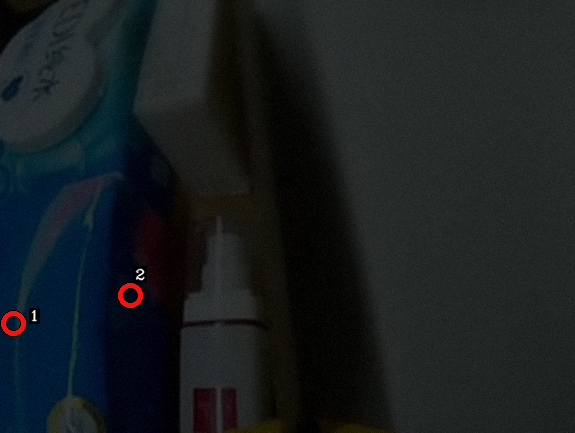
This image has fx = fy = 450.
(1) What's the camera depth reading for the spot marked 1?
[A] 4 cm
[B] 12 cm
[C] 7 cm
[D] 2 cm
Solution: [B]
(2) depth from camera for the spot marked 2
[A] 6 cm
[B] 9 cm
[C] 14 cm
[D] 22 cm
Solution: [C]
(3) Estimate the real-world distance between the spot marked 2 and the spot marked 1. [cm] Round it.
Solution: 4 cm
